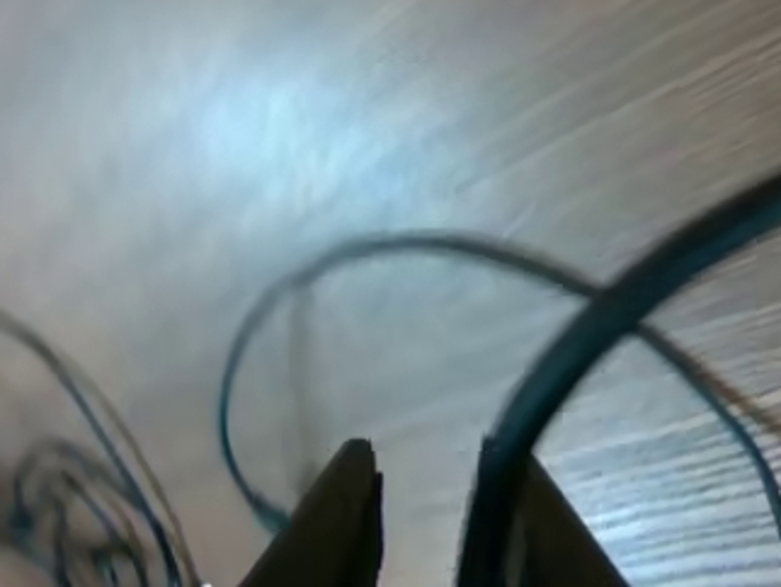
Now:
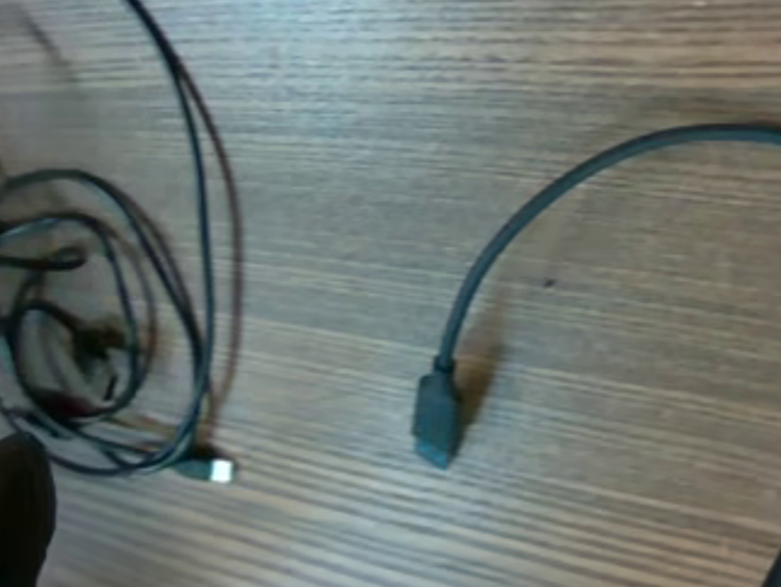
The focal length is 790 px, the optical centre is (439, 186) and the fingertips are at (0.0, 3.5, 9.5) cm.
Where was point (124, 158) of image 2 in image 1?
[60, 425]
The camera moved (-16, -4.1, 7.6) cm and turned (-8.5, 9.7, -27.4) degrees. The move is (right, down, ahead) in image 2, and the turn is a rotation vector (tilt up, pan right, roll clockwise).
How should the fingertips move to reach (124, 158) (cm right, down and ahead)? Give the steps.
In image 1: (60, 425)
Lens distortion: small
With the camera's turn undone = (60, 425) rotated by (8.5, -9.7, 27.4) degrees = (-157, 75)
Shift in x = -157 - 124 = -281 px
Pixels from centre = -157 - 439 = -596 px
Depth = (focal length · move right - pixels from centre · move ahead) / shift = (790 · (-16) - (-596) · 7.6) / (-281) = (-12640 - (-4529.6)) / (-281) = -8110.4 / (-281) = 28.9 cm
Right of the camera = (x - centre x) · depth / focal length = (124 - 439) · 28.9 / 790 = -11.5 cm
Down from the camera = (y - centre y) · depth / focal length = (158 - 186) · 28.9 / 790 = -1.0 cm
Offset = (right, down, depth) - fingertips = (-11.5, -1.0, 28.9) - (0.0, 3.5, 9.5) = (-11.5, -4.5, 19.4) cm
Would closing now pinch that exact spot? no
